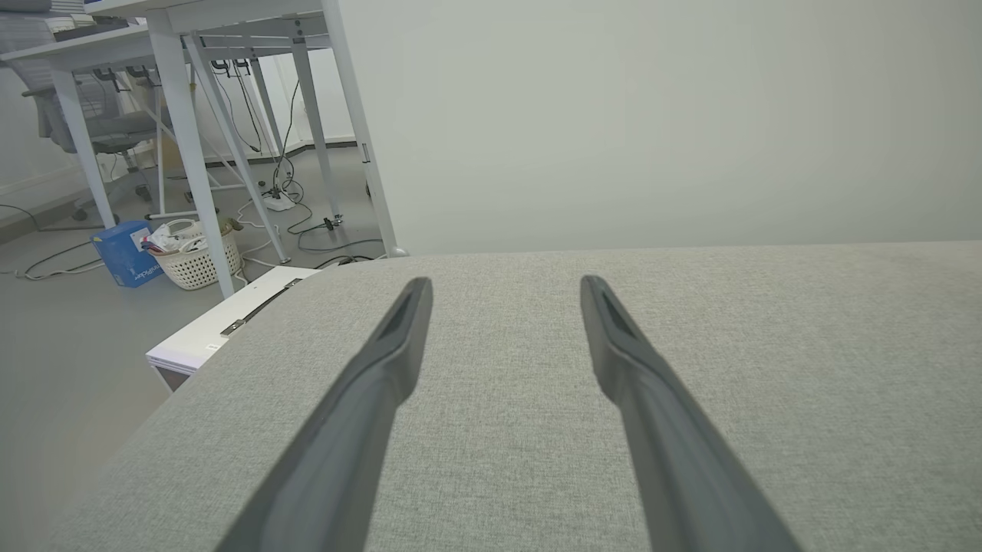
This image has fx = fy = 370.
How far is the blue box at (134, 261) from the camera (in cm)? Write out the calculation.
Physical size ≈ 21.7 cm
Endpoints: (116, 225), (145, 282)
Size in pixels = sqrt((145 - 116)^2 + (282 - 225)^2) = 64 px
Depth = focal length * physical size / size in pixels = 370 * 21.7 / 64 = 125.5 cm
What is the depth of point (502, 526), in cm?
19.3
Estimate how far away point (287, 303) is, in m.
0.430
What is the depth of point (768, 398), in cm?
23.5
